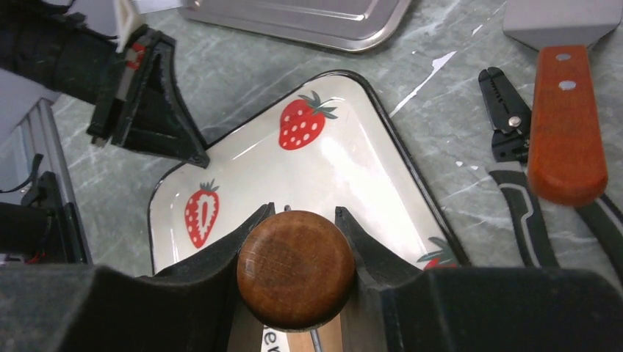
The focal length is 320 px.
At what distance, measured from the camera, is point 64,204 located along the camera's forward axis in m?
0.444

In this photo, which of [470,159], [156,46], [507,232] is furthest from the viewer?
[156,46]

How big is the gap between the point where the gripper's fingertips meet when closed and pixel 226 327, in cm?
7.7

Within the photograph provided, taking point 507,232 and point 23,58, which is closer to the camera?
point 507,232

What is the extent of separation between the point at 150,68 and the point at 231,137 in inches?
3.68

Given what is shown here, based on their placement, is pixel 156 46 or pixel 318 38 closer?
pixel 156 46

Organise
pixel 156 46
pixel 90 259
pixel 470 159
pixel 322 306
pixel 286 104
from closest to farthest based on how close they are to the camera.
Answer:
pixel 322 306 < pixel 470 159 < pixel 156 46 < pixel 286 104 < pixel 90 259

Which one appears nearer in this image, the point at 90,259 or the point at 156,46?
the point at 156,46

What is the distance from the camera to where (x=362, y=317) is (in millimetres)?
69

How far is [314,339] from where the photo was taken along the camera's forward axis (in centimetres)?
22.5

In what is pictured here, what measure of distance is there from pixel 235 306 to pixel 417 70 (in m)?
0.247

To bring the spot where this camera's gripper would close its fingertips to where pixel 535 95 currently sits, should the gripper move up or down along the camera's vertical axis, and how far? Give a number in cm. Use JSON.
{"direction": "up", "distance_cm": 5.8}

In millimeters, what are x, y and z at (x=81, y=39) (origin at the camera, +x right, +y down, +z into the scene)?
(-182, -104, 243)

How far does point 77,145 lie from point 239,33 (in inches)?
12.39

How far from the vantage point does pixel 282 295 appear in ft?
0.246

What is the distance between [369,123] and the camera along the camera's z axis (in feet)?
0.868

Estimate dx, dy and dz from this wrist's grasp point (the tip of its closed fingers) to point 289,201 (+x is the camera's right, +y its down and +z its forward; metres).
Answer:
(-0.019, 0.005, 0.133)

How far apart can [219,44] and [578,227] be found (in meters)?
0.404

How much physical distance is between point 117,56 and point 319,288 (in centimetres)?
24.8

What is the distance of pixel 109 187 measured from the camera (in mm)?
413

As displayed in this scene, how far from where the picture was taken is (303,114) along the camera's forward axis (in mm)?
302

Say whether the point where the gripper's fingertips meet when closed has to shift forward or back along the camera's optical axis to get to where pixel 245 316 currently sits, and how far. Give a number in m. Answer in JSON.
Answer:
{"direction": "back", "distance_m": 0.056}

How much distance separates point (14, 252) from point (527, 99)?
57.4 centimetres

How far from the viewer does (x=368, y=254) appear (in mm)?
88

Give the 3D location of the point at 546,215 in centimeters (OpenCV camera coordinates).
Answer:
(14.5, 2.6, 19.9)

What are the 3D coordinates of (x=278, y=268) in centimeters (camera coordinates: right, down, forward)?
(-0.9, 2.3, 7.7)

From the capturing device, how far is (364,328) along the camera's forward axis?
0.218 ft
